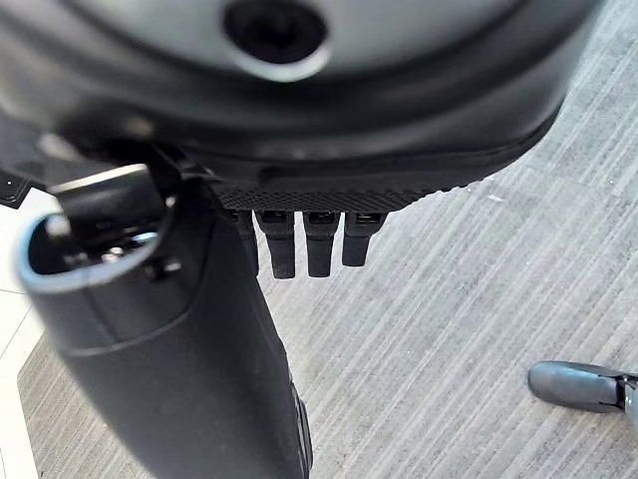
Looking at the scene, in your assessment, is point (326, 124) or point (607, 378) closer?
point (326, 124)

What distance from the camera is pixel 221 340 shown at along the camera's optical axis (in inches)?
2.82

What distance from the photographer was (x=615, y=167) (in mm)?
471

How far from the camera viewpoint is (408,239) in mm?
583

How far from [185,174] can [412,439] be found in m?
0.584

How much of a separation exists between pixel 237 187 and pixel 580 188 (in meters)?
0.611

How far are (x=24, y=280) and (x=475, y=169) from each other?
0.112 metres

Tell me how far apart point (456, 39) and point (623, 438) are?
60.1cm

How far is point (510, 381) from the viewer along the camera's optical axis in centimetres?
47.1

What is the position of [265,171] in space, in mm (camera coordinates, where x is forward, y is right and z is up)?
(70, -12, 18)

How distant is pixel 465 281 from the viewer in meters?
0.526

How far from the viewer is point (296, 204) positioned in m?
0.096

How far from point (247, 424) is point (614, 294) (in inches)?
22.61

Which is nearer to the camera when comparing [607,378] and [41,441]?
[607,378]

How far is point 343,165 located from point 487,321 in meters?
0.529

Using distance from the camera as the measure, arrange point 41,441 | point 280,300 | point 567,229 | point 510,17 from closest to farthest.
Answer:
point 510,17
point 567,229
point 280,300
point 41,441

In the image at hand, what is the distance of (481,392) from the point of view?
1.583ft

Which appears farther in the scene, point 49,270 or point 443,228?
point 443,228

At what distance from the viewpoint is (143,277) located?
0.198 ft

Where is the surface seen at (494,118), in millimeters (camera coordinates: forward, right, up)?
(76, 44, 33)

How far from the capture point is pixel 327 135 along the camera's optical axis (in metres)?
0.063

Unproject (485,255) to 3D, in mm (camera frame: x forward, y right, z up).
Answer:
(522, 291, -11)

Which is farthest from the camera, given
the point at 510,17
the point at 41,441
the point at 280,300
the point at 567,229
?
the point at 41,441
